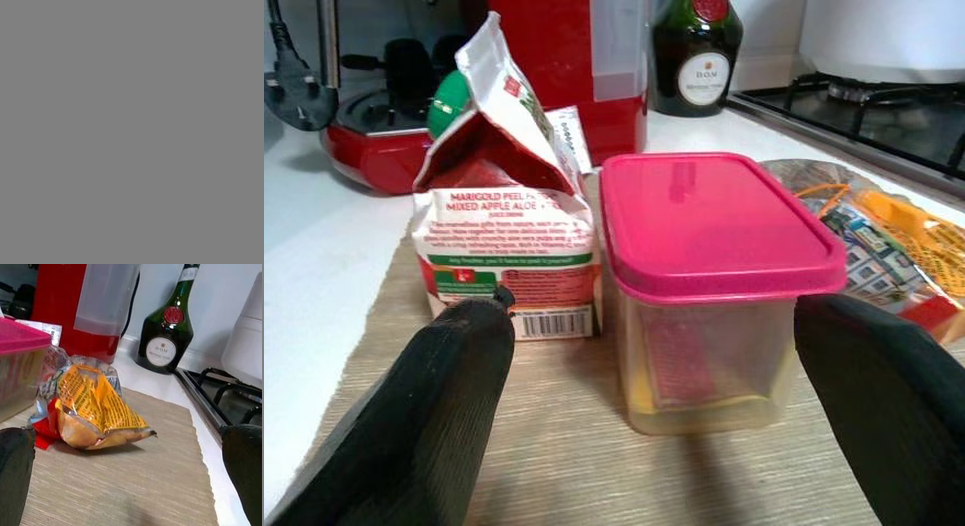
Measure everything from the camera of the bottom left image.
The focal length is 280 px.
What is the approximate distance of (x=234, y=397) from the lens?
0.484m

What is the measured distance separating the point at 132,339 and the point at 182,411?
313 mm

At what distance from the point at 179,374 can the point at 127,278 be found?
0.217 meters

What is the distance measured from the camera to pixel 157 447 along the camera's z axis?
0.823ft

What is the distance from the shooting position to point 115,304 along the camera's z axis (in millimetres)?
438

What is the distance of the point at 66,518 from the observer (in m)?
0.140

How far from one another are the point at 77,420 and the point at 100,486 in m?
0.045

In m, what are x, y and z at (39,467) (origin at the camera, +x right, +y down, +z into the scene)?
(-0.058, 0.046, 0.170)

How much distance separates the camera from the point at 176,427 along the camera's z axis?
1.027 feet

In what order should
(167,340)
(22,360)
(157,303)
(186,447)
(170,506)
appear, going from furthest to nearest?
1. (157,303)
2. (167,340)
3. (186,447)
4. (22,360)
5. (170,506)

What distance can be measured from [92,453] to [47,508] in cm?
6.9

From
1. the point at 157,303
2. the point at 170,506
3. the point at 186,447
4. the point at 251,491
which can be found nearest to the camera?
the point at 251,491

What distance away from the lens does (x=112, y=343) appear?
18.83 inches

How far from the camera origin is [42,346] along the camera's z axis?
8.47 inches

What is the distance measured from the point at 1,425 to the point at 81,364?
0.078m

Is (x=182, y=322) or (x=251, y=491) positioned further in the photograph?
(x=182, y=322)

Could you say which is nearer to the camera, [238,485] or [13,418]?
[238,485]

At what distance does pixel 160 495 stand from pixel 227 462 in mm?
95

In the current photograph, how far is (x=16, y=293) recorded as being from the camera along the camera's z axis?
1.830 feet

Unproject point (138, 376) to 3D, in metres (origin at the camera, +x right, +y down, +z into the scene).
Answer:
(0.013, -0.032, 0.496)

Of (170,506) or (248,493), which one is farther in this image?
(170,506)

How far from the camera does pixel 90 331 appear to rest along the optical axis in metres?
0.428

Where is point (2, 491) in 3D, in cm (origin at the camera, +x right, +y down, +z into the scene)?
(-3.0, 2.3, 6.3)
